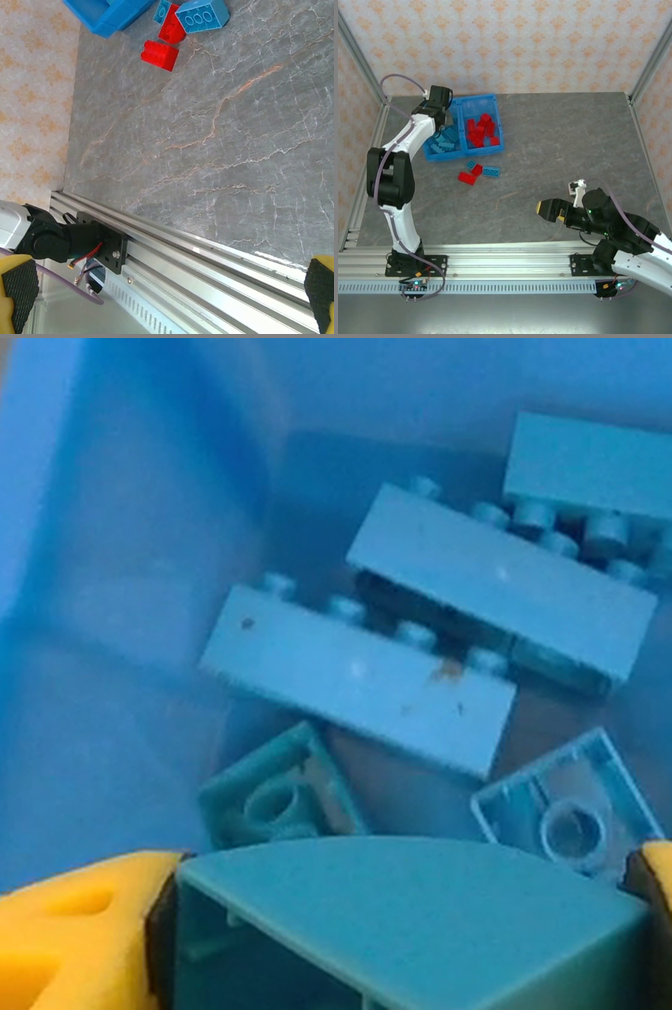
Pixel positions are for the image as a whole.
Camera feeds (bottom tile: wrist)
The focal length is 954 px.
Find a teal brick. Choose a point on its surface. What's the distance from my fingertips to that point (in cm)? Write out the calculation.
Where the fingertips would meet: at (404, 897), depth ~ 9.4 cm
Teal brick: at (429, 980), depth ~ 6.7 cm
Forward = object depth - fingertip depth = 6.7 - 9.4 = -2.7 cm
Right of the fingertips ~ 0.1 cm
Down from the fingertips ~ -0.4 cm
Straight-line distance = sqrt(forward**2 + right**2 + down**2) = sqrt((-2.7)**2 + 0.1**2 + (-0.4)**2) = 2.7 cm
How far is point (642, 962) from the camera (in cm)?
8.1
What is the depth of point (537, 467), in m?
0.204
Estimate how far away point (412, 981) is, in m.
0.066
